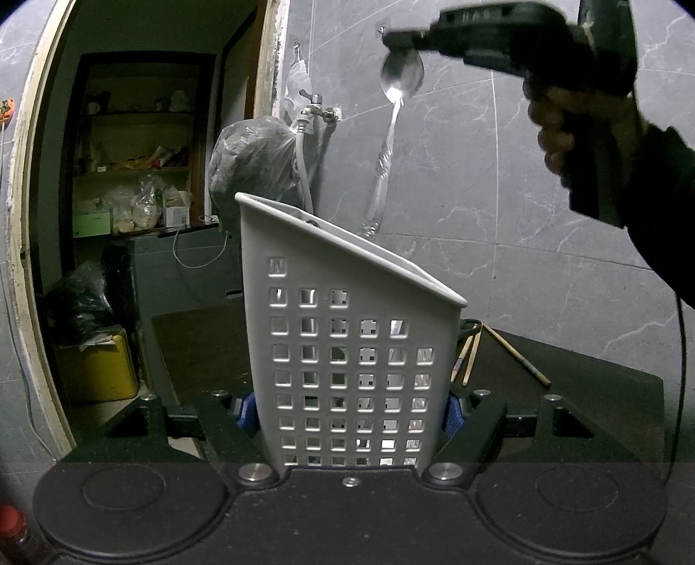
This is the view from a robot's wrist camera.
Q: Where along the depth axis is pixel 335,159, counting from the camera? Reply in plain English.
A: The camera sees pixel 335,159 at a depth of 78.5 centimetres.
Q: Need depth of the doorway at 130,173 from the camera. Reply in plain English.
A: Looking through the camera, the doorway at 130,173 is about 150.9 centimetres away.
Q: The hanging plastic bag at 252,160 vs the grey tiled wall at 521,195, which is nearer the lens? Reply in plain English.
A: Of the hanging plastic bag at 252,160 and the grey tiled wall at 521,195, the shallower in depth is the grey tiled wall.
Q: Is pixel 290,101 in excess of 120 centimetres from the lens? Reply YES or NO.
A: NO
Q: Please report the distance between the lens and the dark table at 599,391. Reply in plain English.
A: The camera is separated from the dark table at 599,391 by 28.1 centimetres.
